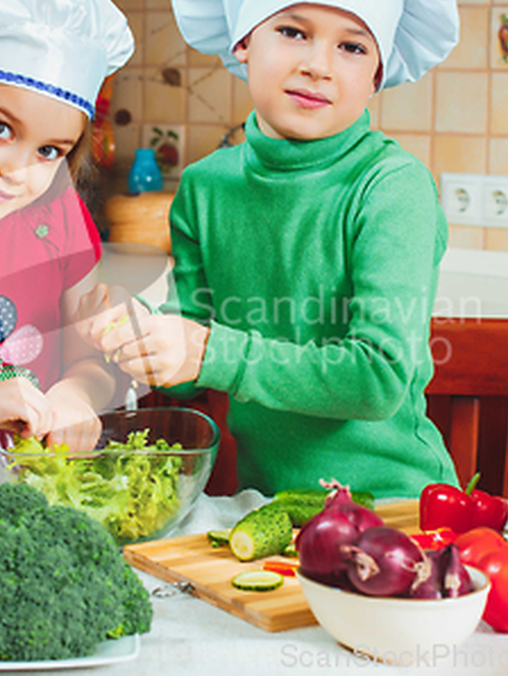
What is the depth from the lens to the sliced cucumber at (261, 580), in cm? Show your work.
Opposite edges: (231, 580), (283, 580)
Physical span across the line of sight ≈ 3.7 cm
Apparent span = 283 − 231 = 52 px
Focal length ≈ 1050 px
Depth = focal length × physical span / apparent span = 1050 × 3.7 / 52 = 74.7 cm
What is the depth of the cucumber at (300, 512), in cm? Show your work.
Opposite edges: (272, 503), (322, 503)
Physical span across the line of sight ≈ 4.2 cm
Apparent span = 322 − 272 = 50 px
Depth = focal length × physical span / apparent span = 1050 × 4.2 / 50 = 88.2 cm
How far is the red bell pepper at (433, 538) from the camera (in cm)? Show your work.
Opposite edges: (416, 541), (457, 535)
Physical span across the line of sight ≈ 3.1 cm
Apparent span = √((457 − 416)² + (541 − 535)²) = 41 px
Depth = focal length × physical span / apparent span = 1050 × 3.1 / 41 = 79.4 cm
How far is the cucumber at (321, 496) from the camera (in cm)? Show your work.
Opposite edges: (273, 496), (374, 500)
Physical span across the line of sight ≈ 8.6 cm
Apparent span = √((374 − 273)² + (500 − 496)²) = 101 px
Depth = focal length × physical span / apparent span = 1050 × 8.6 / 101 = 89.4 cm
